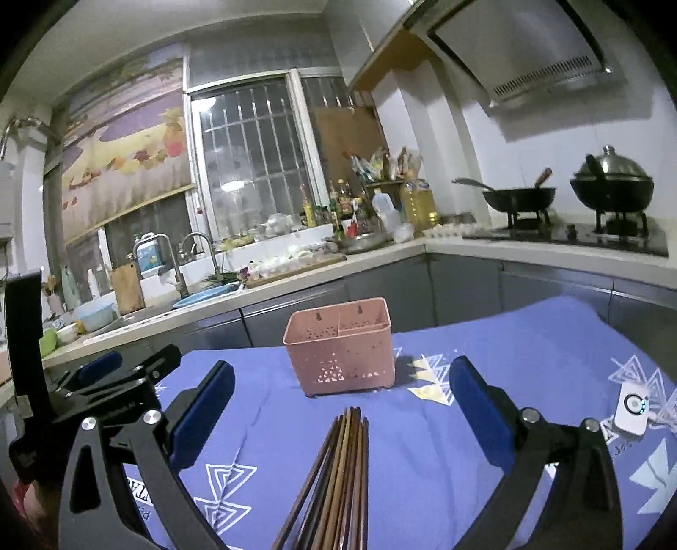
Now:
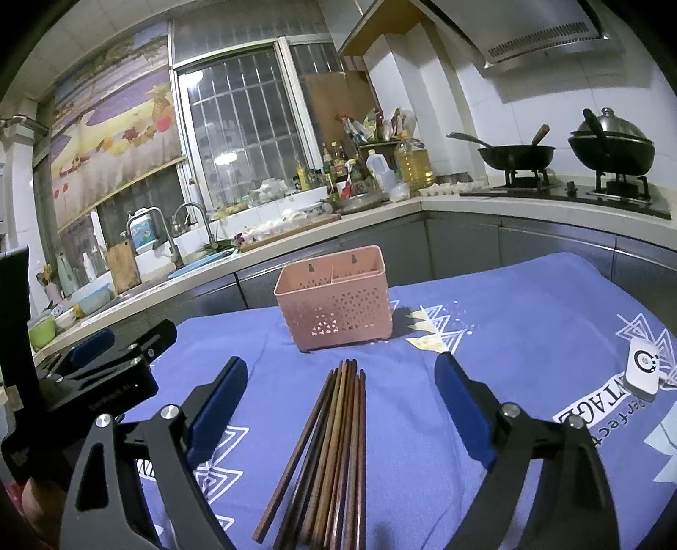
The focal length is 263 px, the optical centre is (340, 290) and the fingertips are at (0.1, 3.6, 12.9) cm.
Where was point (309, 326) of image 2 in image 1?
[316, 374]
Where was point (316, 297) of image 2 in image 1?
[323, 347]
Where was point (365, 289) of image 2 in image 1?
[371, 342]
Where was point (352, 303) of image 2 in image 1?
[357, 354]
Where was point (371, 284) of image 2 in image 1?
[376, 338]
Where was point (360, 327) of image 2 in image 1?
[364, 376]
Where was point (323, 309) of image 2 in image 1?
[329, 358]
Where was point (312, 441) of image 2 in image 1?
[318, 481]
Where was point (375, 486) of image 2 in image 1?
[376, 523]
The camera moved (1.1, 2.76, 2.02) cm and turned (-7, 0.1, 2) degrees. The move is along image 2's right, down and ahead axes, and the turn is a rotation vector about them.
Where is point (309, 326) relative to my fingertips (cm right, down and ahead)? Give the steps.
In image 1: (316, 374)
Lens distortion: too large to triangulate
Depth ≈ 38.6 cm
Right of the camera ≈ -4.5 cm
Down from the camera ≈ 5.5 cm
From the fingertips = (right, down, depth) − fingertips = (-4.5, 5.5, 38.6) − (0.1, 3.6, 12.9) = (-4.6, 1.9, 25.7) cm
Is that point where the fingertips would close? no
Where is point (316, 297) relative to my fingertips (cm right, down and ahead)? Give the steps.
In image 1: (323, 347)
Lens distortion: small
With the camera's turn undone = (323, 347) rotated by (7, -0.1, -2) degrees = (324, 315)
Shift in y = 315 − 297 = 18 px
Pixels from centre = 315 − 290 = 25 px
Depth = (focal length × move down − pixels from centre × move ahead) ÷ shift = (263 × 2.76 − 25 × 2.02) ÷ 18 = (725.88 − 50.5) ÷ 18 = 675.38 ÷ 18 = 37.5 cm
Right of the camera = (x − centre x) × depth ÷ focal length = (316 − 340) × 37.5 ÷ 263 = -3.4 cm
Down from the camera = (y − centre y) × depth ÷ focal length = (297 − 290) × 37.5 ÷ 263 = 1.0 cm
From the fingertips = (right, down, depth) − fingertips = (-3.4, 1.0, 37.5) − (0.1, 3.6, 12.9) = (-3.5, -2.6, 24.6) cm
Is that point where the fingertips would close? no
